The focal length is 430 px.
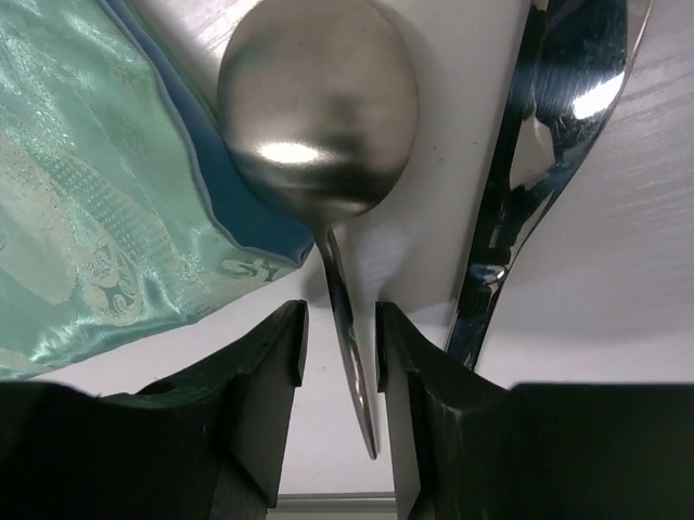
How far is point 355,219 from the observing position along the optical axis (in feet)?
0.411

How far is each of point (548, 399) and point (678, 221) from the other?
3.94 inches

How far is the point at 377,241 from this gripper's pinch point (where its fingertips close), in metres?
0.034

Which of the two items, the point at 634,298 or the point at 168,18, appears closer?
the point at 168,18

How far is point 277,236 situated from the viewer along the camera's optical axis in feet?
0.380

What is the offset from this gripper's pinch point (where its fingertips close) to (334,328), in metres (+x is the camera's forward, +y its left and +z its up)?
(0.011, 0.002, -0.008)

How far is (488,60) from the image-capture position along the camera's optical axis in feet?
0.297

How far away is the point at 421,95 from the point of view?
0.322 feet

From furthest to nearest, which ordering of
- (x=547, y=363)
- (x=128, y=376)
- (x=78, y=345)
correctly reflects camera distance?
(x=128, y=376) > (x=78, y=345) > (x=547, y=363)

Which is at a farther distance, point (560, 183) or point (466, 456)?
point (560, 183)

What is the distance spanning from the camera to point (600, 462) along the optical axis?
0.098 feet

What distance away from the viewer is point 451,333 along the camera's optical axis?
14.7 centimetres

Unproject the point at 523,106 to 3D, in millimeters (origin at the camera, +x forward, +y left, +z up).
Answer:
(95, -37, 34)

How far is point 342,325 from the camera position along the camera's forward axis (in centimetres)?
15.2

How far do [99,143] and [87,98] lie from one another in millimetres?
13

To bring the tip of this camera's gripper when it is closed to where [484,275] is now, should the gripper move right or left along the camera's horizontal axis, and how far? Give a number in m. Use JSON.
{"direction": "right", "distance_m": 0.044}

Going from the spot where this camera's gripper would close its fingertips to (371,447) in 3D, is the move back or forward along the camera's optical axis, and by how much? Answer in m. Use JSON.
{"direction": "forward", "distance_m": 0.067}

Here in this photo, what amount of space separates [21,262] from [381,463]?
0.630 ft

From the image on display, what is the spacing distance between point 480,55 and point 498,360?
0.105m

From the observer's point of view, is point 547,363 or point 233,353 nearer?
point 233,353

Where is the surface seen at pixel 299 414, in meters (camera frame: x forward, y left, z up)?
(0.211, 0.028, -0.078)

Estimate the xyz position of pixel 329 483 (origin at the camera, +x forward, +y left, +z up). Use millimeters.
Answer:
(262, 17, -141)

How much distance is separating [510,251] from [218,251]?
80 mm

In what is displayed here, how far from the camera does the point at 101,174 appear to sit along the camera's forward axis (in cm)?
12.4

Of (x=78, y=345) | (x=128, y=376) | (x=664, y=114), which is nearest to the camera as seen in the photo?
(x=664, y=114)

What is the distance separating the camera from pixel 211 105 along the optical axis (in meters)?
0.109
